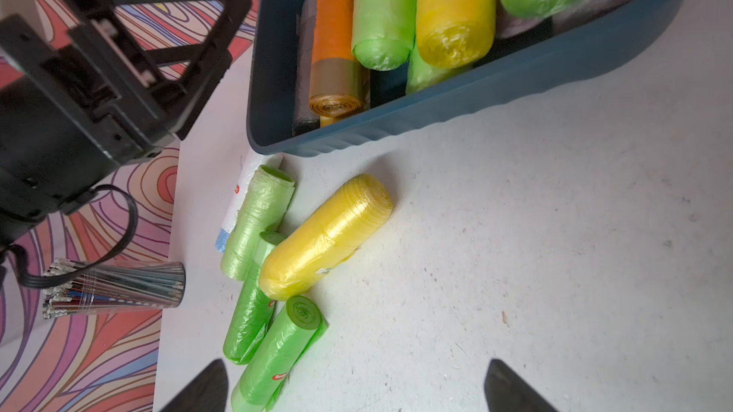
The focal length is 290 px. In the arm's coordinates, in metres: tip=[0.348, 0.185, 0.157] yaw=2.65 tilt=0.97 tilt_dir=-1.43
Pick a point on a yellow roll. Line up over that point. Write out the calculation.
Yellow roll: at (356, 210)
Spot straight below the gripper: (492, 334)
Error right in the image ≈ -0.088 m
Error up in the image ≈ 0.089 m
Image right, in the arm's axes = (cos(yaw), sin(yaw)) = (cos(2.65), sin(2.65)) = (-0.882, 0.472)
Image up, in the arm's axes = (-sin(yaw), cos(yaw)) = (-0.472, -0.882)
Move = error right * image right + error up * image up = -0.088 * (-0.882, 0.472) + 0.089 * (-0.472, -0.882) = (0.036, -0.120) m
Target = tip + move = (0.348, 0.185) + (0.036, -0.120) = (0.384, 0.065) m
Distance to move = sqrt(0.036^2 + (-0.120)^2) = 0.125 m
Lined up to begin with (within 0.02 m)? 0.125 >= 0.02, so no
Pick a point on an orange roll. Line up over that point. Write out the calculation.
Orange roll: at (339, 86)
Spot straight below the gripper: (492, 334)
Error right in the image ≈ -0.079 m
Error up in the image ≈ 0.179 m
Image right, in the arm's axes = (cos(yaw), sin(yaw)) = (cos(2.65), sin(2.65)) = (-0.882, 0.472)
Image up, in the arm's axes = (-sin(yaw), cos(yaw)) = (-0.472, -0.882)
Move = error right * image right + error up * image up = -0.079 * (-0.882, 0.472) + 0.179 * (-0.472, -0.882) = (-0.015, -0.195) m
Target = tip + move = (0.348, 0.185) + (-0.015, -0.195) = (0.333, -0.010) m
Distance to move = sqrt((-0.015)^2 + (-0.195)^2) = 0.196 m
Lined up to begin with (within 0.02 m)? 0.196 >= 0.02, so no
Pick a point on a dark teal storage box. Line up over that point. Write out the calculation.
Dark teal storage box: at (526, 66)
Spot straight below the gripper: (492, 334)
Error right in the image ≈ 0.052 m
Error up in the image ≈ 0.129 m
Image right, in the arm's axes = (cos(yaw), sin(yaw)) = (cos(2.65), sin(2.65)) = (-0.882, 0.472)
Image up, in the arm's axes = (-sin(yaw), cos(yaw)) = (-0.472, -0.882)
Move = error right * image right + error up * image up = 0.052 * (-0.882, 0.472) + 0.129 * (-0.472, -0.882) = (-0.107, -0.089) m
Target = tip + move = (0.348, 0.185) + (-0.107, -0.089) = (0.241, 0.096) m
Distance to move = sqrt((-0.107)^2 + (-0.089)^2) = 0.139 m
Lined up to begin with (within 0.02 m)? 0.139 >= 0.02, so no
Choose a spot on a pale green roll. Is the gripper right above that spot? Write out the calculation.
Pale green roll: at (270, 192)
Spot straight below the gripper: (492, 334)
Error right in the image ≈ -0.224 m
Error up in the image ≈ 0.132 m
Image right, in the arm's axes = (cos(yaw), sin(yaw)) = (cos(2.65), sin(2.65)) = (-0.882, 0.472)
Image up, in the arm's axes = (-sin(yaw), cos(yaw)) = (-0.472, -0.882)
Move = error right * image right + error up * image up = -0.224 * (-0.882, 0.472) + 0.132 * (-0.472, -0.882) = (0.135, -0.222) m
Target = tip + move = (0.348, 0.185) + (0.135, -0.222) = (0.483, -0.037) m
Distance to move = sqrt(0.135^2 + (-0.222)^2) = 0.260 m
Lined up (within 0.02 m)? 0.260 >= 0.02, so no
